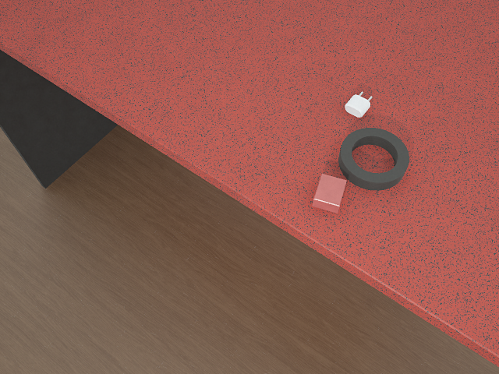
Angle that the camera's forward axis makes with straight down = 32 deg
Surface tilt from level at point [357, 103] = 2 deg
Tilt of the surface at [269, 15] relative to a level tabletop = 0 deg
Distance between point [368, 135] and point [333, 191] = 0.132 m
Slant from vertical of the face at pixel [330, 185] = 90 deg
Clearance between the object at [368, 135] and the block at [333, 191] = 0.016 m
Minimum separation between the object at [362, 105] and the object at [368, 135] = 0.038 m
